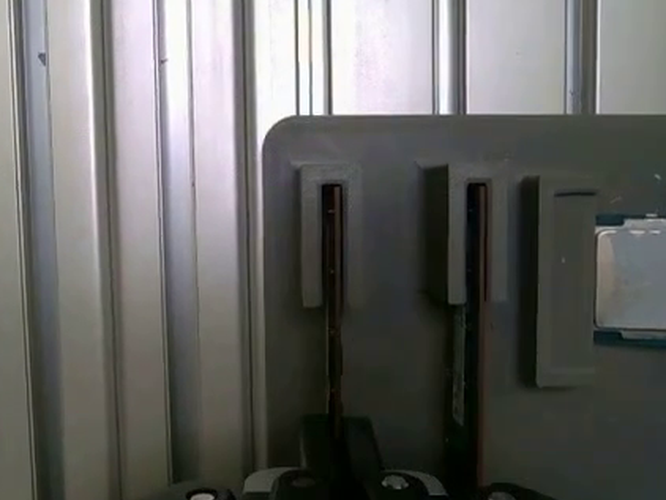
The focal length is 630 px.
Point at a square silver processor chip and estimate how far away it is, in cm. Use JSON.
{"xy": [660, 276], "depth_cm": 16.8}
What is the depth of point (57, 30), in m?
0.172
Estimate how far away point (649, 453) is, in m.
0.180
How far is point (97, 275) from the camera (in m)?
0.177
